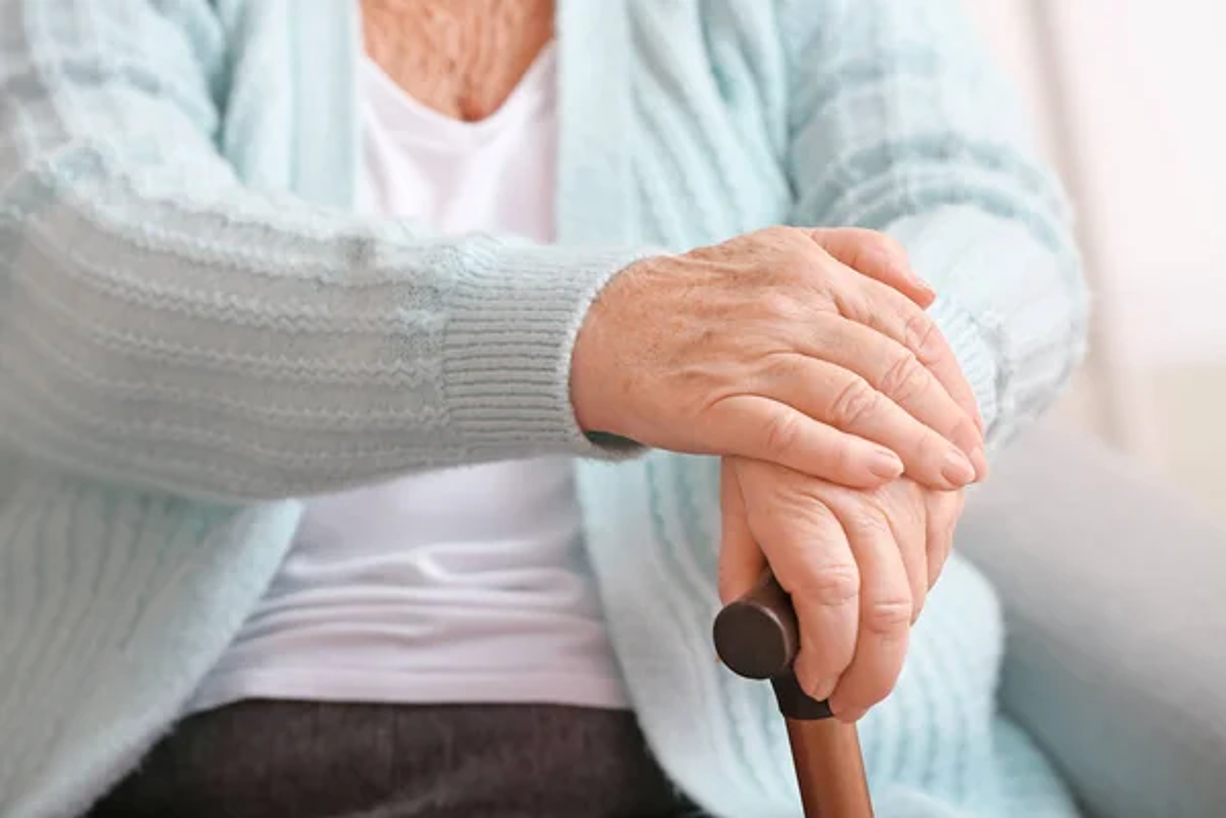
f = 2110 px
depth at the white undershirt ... 998 millimetres
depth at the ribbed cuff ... 835 millimetres
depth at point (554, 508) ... 1017 millimetres
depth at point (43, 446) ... 957 millimetres
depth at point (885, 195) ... 1046 millimetres
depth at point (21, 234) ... 938 millimetres
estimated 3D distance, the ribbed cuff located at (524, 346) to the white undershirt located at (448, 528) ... 187 millimetres
